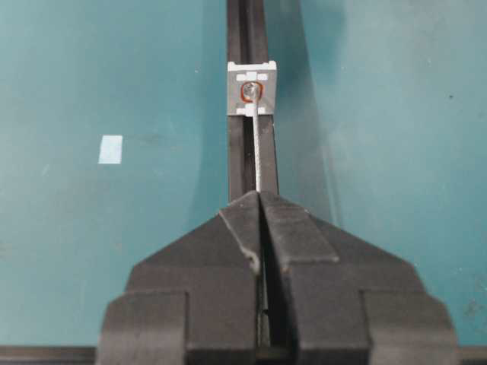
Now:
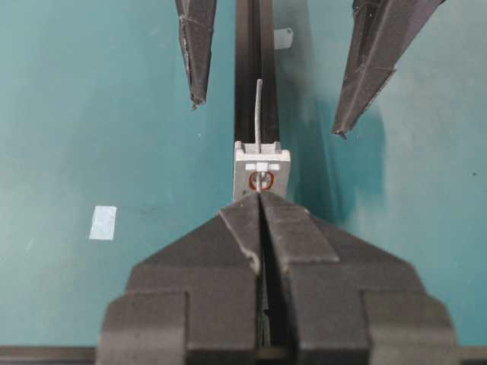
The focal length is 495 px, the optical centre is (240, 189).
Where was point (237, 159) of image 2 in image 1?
[229, 70]
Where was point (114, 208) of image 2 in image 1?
[120, 137]
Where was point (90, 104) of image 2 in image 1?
[92, 48]
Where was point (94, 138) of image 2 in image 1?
[98, 78]
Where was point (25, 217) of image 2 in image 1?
[39, 148]
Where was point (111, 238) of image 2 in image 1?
[119, 162]
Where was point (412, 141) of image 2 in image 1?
[394, 69]
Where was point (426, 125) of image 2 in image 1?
[407, 55]
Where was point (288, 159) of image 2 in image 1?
[274, 68]
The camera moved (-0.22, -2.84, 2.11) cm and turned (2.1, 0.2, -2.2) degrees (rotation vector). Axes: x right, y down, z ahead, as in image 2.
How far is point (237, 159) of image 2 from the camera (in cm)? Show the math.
Match in image 1: (229, 70)
Lens distortion: small
With the camera's turn undone = (229, 70) rotated by (-2.1, -0.2, 2.2) degrees = (232, 89)
Shift in y = 89 - 159 = -70 px
Pixels from centre = 89 - 189 = -100 px
Depth = (focal length * move down - pixels from centre * move ahead) / shift = (495 * (-2.84) - (-100) * 2.11) / (-70) = (-1405.8 - (-211)) / (-70) = -1194.8 / (-70) = 17.1 cm
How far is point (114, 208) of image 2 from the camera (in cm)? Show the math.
Match in image 1: (120, 137)
Lens distortion: small
With the camera's turn undone = (120, 137) rotated by (-2.1, -0.2, 2.2) degrees = (120, 151)
Shift in y = 151 - 208 = -57 px
Pixels from centre = 151 - 189 = -38 px
Depth = (focal length * move down - pixels from centre * move ahead) / shift = (495 * (-2.84) - (-38) * 2.11) / (-57) = (-1405.8 - (-80.18)) / (-57) = -1325.62 / (-57) = 23.3 cm
